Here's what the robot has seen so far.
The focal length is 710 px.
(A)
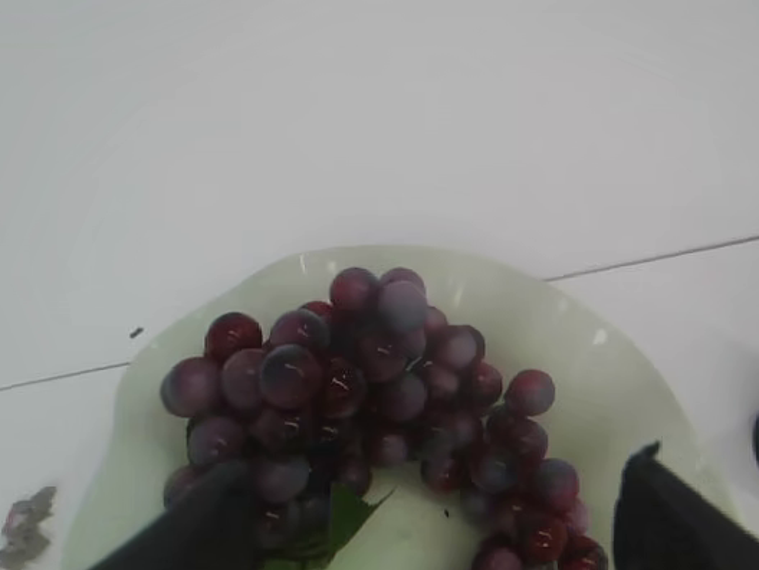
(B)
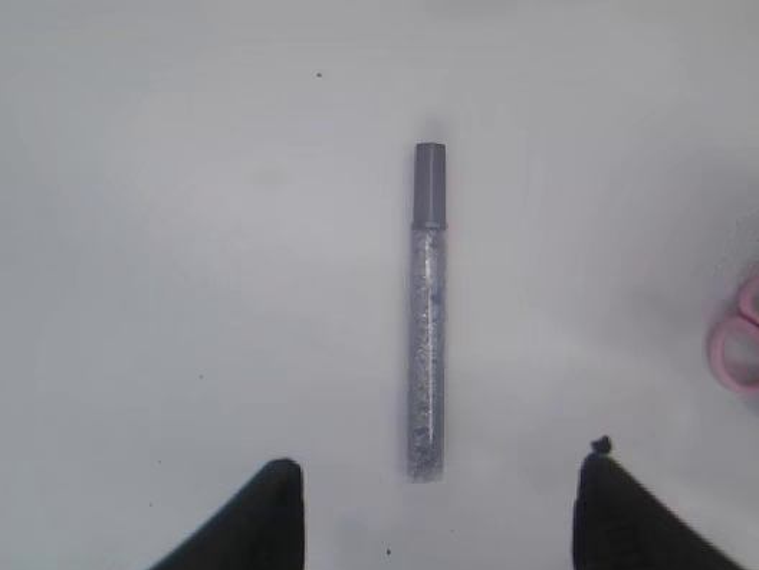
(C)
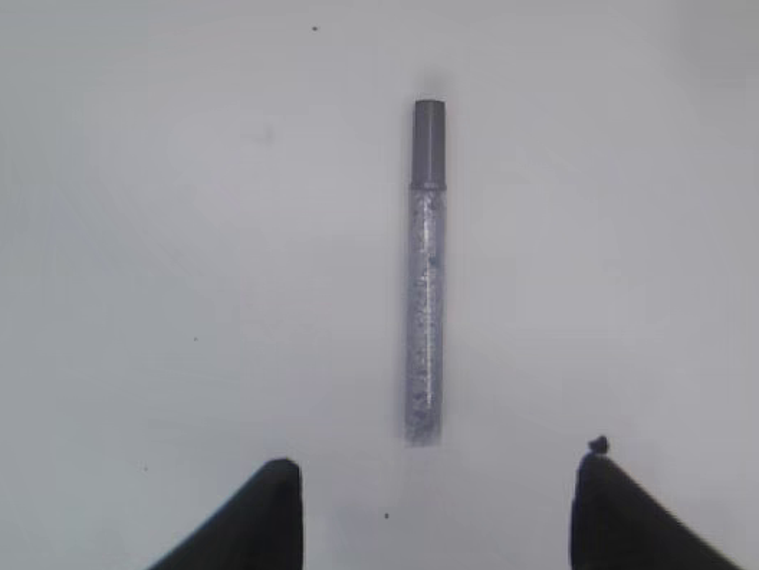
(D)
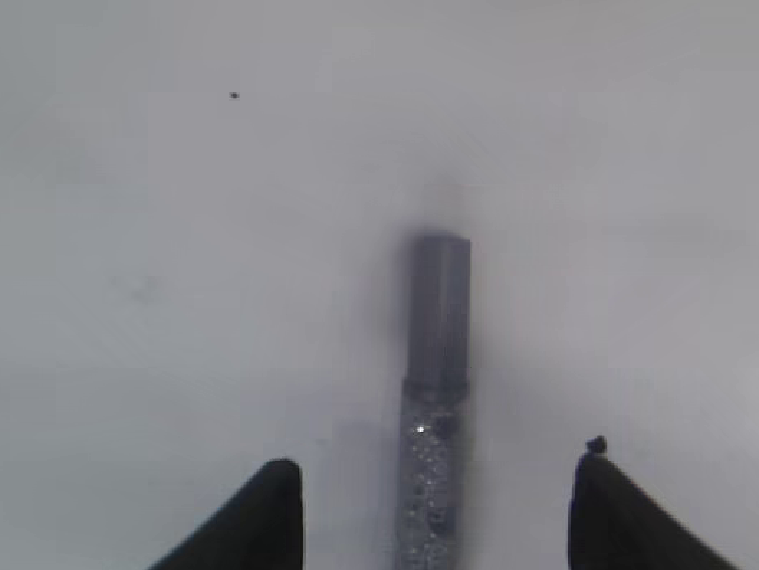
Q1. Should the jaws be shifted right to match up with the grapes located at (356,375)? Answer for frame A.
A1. No

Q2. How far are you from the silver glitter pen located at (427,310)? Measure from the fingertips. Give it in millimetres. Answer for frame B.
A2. 151 millimetres

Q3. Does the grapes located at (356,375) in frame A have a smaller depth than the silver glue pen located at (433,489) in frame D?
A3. No

